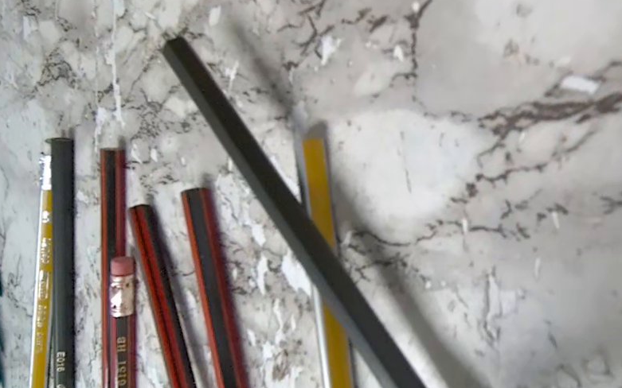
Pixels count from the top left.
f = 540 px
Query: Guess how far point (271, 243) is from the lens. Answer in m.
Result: 0.15
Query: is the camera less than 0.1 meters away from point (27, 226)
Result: no
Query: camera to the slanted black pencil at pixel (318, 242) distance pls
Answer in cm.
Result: 12
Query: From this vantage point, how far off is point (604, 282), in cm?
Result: 8
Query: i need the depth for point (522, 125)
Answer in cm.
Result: 9
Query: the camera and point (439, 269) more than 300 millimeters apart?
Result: no
